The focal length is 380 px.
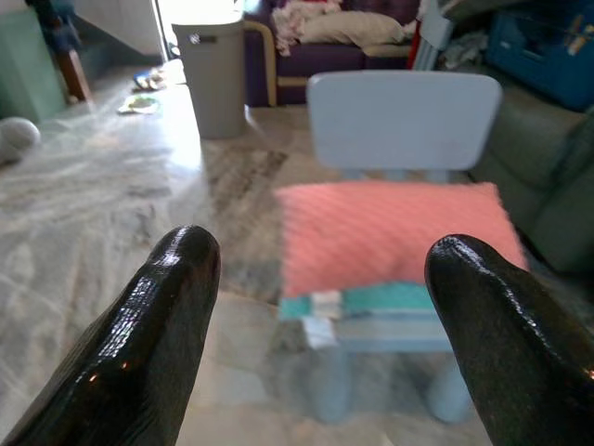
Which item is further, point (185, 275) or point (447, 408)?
point (447, 408)

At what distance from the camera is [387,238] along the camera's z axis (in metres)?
0.61

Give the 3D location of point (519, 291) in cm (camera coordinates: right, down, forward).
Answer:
(4.1, 1.3, 7.2)

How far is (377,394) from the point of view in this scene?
2.853 ft

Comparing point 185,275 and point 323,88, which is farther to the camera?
point 323,88

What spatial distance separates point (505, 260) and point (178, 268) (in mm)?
70

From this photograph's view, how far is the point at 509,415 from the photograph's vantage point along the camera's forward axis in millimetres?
70

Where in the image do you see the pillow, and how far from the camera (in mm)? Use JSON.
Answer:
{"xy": [395, 230], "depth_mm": 618}

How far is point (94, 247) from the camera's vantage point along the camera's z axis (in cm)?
125.9

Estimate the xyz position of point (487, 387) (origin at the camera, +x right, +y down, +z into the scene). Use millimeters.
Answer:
(38, 34, 77)

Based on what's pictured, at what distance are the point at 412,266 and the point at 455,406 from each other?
1.309 ft

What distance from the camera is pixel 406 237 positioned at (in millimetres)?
612

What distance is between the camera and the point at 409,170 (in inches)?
31.33

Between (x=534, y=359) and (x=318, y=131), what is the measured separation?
0.71 metres

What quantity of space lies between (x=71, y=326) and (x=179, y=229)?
1.12 metres

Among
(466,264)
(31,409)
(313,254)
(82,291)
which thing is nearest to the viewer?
(31,409)

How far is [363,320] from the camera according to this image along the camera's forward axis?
67.4 centimetres

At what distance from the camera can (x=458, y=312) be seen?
0.09 m
